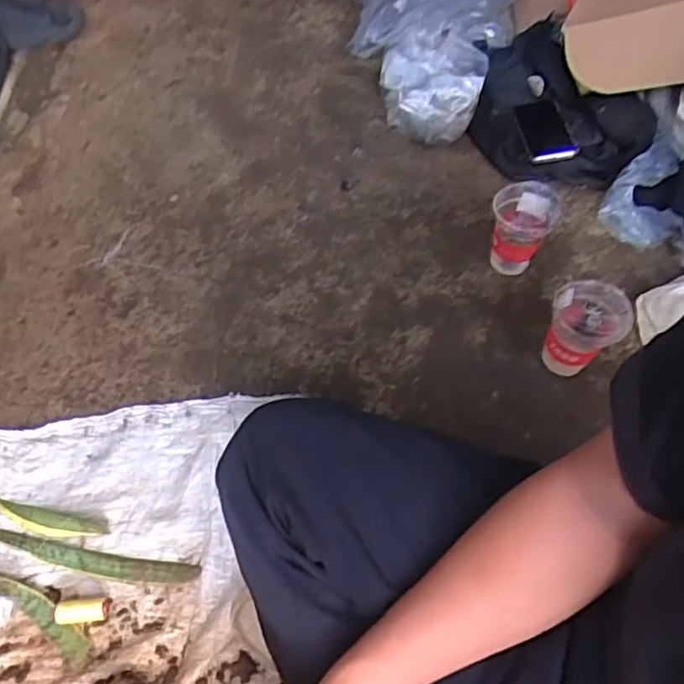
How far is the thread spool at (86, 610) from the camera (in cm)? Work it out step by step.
Edge pixels: (53, 614), (109, 610)
Physical span ≈ 6.2 cm
Apparent span = √((109 − 53)² + (614 − 610)²) = 56 px
Focal length ≈ 640 px
Distance = focal length × physical span ÷ apparent span = 640 × 6.2 ÷ 56 = 70.9 cm
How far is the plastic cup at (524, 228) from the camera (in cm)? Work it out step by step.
Edge pixels: (519, 182), (519, 275)
Physical span ≈ 13.3 cm
Apparent span = 275 − 182 = 93 px
Distance = focal length × physical span ÷ apparent span = 640 × 13.3 ÷ 93 = 91.5 cm
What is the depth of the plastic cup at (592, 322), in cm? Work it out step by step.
Edge pixels: (573, 280), (573, 376)
Physical span ≈ 12.2 cm
Apparent span = 376 − 280 = 96 px
Distance = focal length × physical span ÷ apparent span = 640 × 12.2 ÷ 96 = 81.3 cm
